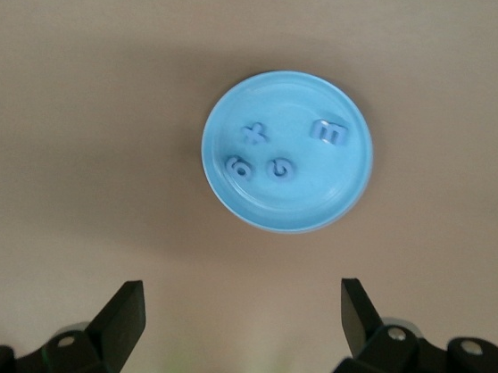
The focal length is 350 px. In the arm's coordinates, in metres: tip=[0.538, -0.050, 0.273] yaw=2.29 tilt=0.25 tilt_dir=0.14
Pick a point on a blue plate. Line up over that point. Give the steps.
Blue plate: at (287, 145)
Going straight down, the gripper lands at: (284, 138)
Error right in the image ≈ 0.004 m
Error up in the image ≈ -0.008 m
Image right, in the arm's axes = (cos(yaw), sin(yaw)) = (cos(2.29), sin(2.29)) = (-0.659, 0.752)
Image up, in the arm's axes = (-sin(yaw), cos(yaw)) = (-0.752, -0.659)
Move = error right × image right + error up × image up = 0.004 × (-0.659, 0.752) + (-0.008) × (-0.752, -0.659) = (0.003, 0.008) m
Target = tip + move = (0.538, -0.050) + (0.003, 0.008) = (0.541, -0.042) m
Distance to move = √(0.003² + 0.008²) = 0.009 m
Lined up before moving (within 0.02 m)? 0.009 < 0.02, so yes
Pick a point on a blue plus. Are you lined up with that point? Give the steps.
Blue plus: at (254, 134)
Going straight down, the gripper lands at: (284, 138)
Error right in the image ≈ -0.035 m
Error up in the image ≈ 0.005 m
Image right, in the arm's axes = (cos(yaw), sin(yaw)) = (cos(2.29), sin(2.29)) = (-0.659, 0.752)
Image up, in the arm's axes = (-sin(yaw), cos(yaw)) = (-0.752, -0.659)
Move = error right × image right + error up × image up = -0.035 × (-0.659, 0.752) + 0.005 × (-0.752, -0.659) = (0.019, -0.030) m
Target = tip + move = (0.538, -0.050) + (0.019, -0.030) = (0.557, -0.080) m
Distance to move = √(0.019² + (-0.030)²) = 0.036 m
Lined up (within 0.02 m)? 0.036 ≥ 0.02, so no
